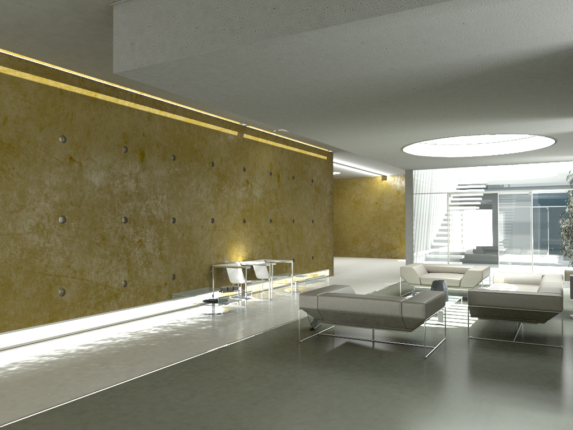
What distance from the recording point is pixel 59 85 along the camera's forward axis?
6126 millimetres

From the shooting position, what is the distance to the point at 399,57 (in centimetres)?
391

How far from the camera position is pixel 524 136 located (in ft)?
29.5

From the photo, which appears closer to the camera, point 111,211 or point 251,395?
point 251,395

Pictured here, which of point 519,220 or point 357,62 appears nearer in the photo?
point 357,62

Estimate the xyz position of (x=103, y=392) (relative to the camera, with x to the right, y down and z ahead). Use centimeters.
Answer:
(-151, 147, 410)

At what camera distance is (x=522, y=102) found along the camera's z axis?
5.39m

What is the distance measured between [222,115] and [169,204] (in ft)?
6.41

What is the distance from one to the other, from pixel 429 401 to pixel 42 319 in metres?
4.50

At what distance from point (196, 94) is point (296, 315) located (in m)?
3.86

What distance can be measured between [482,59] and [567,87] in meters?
1.42

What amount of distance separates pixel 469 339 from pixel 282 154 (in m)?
6.20

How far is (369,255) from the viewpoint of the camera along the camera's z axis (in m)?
20.1

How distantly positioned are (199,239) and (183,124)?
1951mm

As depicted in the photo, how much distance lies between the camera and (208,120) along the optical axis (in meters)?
8.70

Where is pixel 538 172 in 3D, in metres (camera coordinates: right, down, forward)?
(5.46, -0.93, 10.75)

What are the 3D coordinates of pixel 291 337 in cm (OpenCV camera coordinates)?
(6, 150, 609)

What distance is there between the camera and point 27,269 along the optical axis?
574 centimetres

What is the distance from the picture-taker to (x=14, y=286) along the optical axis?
18.4 ft

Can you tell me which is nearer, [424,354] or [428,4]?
[428,4]

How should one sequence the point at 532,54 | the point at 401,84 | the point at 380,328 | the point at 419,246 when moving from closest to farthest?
the point at 532,54
the point at 401,84
the point at 380,328
the point at 419,246

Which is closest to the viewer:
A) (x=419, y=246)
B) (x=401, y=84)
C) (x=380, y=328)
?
(x=401, y=84)

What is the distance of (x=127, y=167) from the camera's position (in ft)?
23.2
